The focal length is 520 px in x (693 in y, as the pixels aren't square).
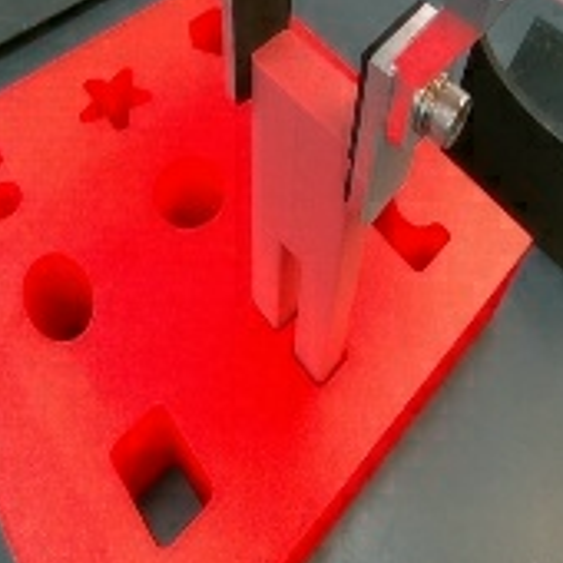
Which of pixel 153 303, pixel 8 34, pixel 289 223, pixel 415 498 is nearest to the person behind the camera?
pixel 289 223

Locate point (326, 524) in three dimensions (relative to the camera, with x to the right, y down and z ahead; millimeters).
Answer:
(18, 72, 211)

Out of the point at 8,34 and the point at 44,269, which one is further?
the point at 8,34

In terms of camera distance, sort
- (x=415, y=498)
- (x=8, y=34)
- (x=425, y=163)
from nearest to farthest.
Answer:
(x=415, y=498), (x=425, y=163), (x=8, y=34)

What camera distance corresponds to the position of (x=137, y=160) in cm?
25.3

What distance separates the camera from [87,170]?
0.248 metres

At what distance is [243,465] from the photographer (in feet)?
0.632

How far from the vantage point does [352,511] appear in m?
0.236

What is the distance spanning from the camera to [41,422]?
0.639 ft

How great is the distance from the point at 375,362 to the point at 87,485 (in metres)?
0.114

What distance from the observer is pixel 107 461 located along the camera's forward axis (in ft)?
0.624

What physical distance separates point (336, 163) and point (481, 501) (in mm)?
161

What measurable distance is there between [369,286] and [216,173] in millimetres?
87

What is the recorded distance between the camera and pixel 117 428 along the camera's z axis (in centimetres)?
19.6

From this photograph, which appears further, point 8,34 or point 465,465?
point 8,34

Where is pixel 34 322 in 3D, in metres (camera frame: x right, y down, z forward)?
(-0.107, 0.013, 0.225)

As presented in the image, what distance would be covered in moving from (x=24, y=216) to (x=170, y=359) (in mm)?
90

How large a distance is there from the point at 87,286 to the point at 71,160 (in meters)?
0.052

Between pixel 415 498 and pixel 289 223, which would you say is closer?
pixel 289 223

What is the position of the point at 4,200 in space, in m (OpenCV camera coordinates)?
(-0.134, -0.029, 0.247)

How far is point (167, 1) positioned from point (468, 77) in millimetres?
182

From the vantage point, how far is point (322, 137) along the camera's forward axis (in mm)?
138

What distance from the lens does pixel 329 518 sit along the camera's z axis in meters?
0.212
